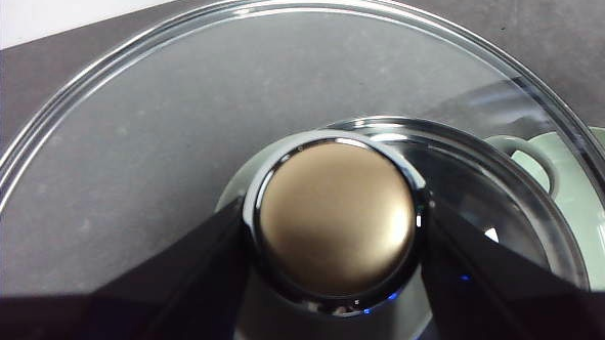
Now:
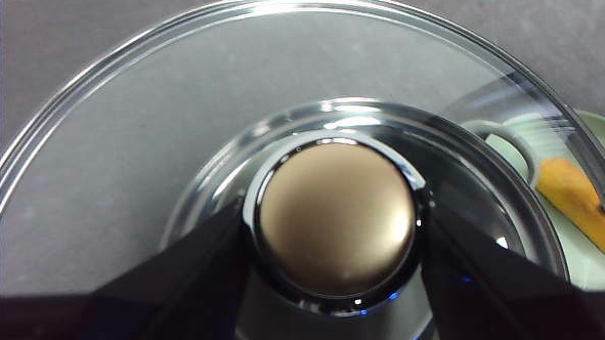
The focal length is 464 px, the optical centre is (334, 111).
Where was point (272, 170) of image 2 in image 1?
moved
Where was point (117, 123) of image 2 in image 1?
[163, 145]
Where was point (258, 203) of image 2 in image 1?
moved
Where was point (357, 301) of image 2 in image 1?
moved
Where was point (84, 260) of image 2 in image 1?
hidden
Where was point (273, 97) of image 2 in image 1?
[306, 119]
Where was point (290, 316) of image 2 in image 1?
moved
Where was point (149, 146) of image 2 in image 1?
[193, 166]
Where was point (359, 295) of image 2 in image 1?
moved
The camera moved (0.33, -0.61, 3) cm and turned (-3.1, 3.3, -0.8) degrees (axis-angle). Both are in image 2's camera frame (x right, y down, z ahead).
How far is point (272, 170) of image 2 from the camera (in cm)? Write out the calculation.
In image 1: it moved, so can't triangulate
Depth ≈ 11.0 cm
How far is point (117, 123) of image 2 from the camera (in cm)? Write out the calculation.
In image 1: (163, 145)
Lens distortion: small
Without the rotation = (163, 145) rotated by (3.1, -3.3, 0.8) degrees = (132, 118)
Shift in x = 132 − 117 = 15 px
Pixels from centre = 132 − 334 = -202 px
Depth = (focal length × move right − pixels from centre × move ahead) / shift = (464 × 0.33 − (-202) × 3) / 15 = (153.12 − (-606)) / 15 = 759.12 / 15 = 50.6 cm
